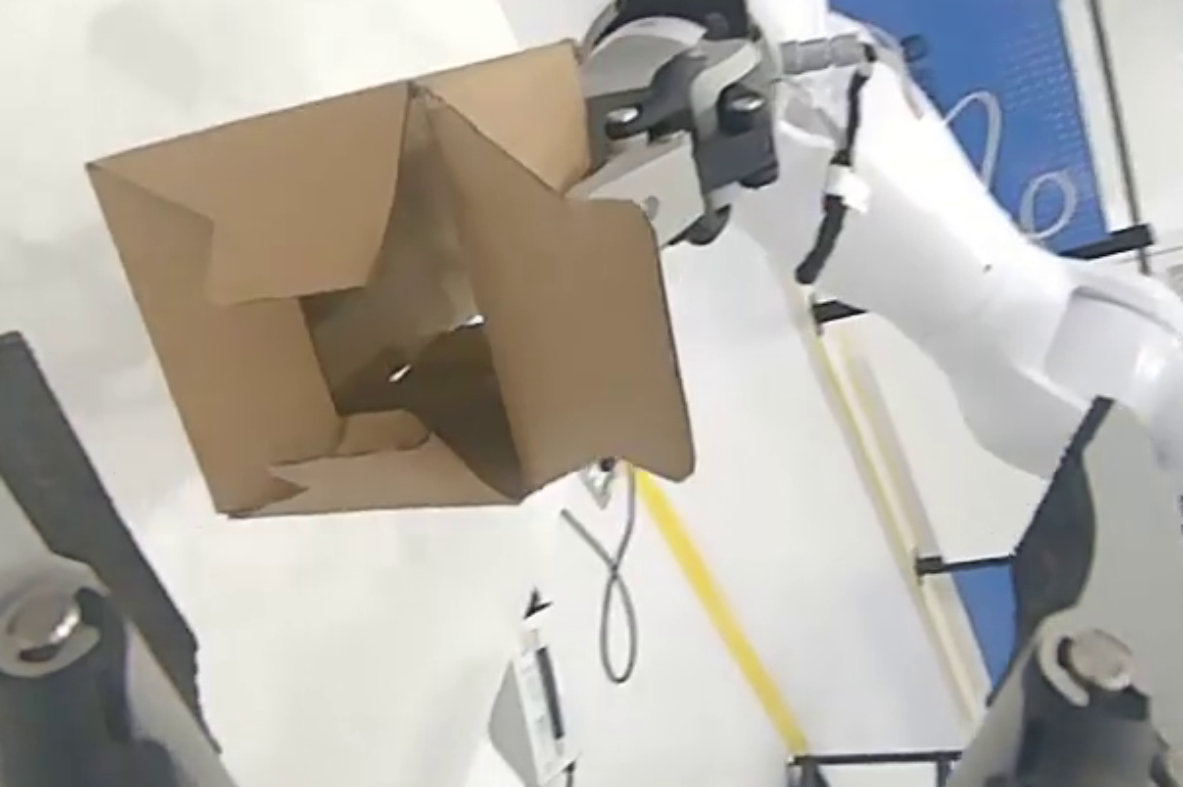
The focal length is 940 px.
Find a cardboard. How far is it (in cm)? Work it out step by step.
Position in the image: (304, 370)
Edge pixels: (347, 96), (444, 504)
Size in pixels = √((444 - 347)² + (504 - 96)²) = 419 px
Actual size ≈ 8.5 cm
Distance from the camera = focal length · actual size / size in pixels = 940 · 8.5 / 419 = 19.1 cm
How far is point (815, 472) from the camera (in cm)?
318.6
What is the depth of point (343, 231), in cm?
16.6
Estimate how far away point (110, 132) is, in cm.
33.3
